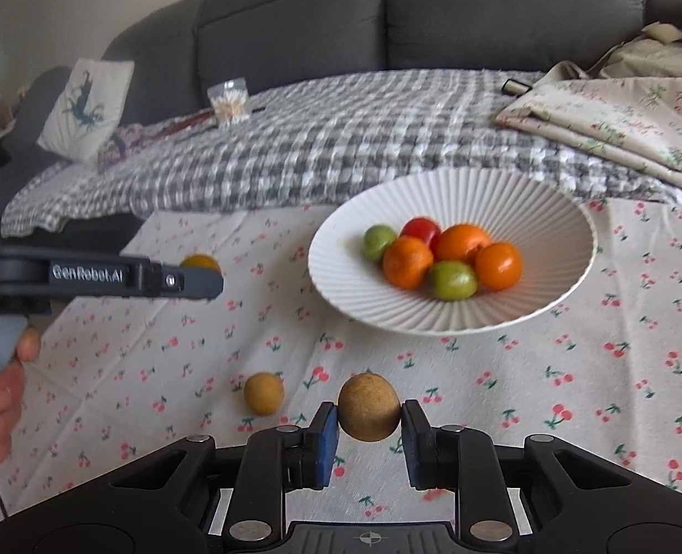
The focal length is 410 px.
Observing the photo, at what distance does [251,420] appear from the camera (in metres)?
0.249

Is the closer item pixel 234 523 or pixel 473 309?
pixel 234 523

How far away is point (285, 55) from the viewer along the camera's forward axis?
0.924 meters

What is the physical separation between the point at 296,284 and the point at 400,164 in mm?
174

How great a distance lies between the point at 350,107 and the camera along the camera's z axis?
0.574 meters

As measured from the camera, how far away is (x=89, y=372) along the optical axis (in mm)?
335

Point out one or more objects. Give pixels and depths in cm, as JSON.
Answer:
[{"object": "brown fruit", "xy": [369, 406], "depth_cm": 12.4}, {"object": "plate", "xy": [547, 207], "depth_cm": 30.2}]

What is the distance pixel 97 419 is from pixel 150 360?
2.83 inches

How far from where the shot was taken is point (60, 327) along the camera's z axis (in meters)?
0.418

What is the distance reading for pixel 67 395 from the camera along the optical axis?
316mm

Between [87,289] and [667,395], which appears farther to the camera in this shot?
[667,395]

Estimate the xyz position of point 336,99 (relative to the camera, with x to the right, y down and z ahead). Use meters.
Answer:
(-0.013, -0.310, 0.670)

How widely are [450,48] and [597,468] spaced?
2.861 ft

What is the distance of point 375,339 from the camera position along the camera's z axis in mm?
281

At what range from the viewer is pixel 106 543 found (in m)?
0.046

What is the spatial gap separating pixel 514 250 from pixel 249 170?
0.361 m

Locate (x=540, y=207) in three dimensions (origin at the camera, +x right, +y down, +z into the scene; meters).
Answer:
(0.163, -0.060, 0.308)

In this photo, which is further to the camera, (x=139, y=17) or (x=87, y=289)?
(x=139, y=17)
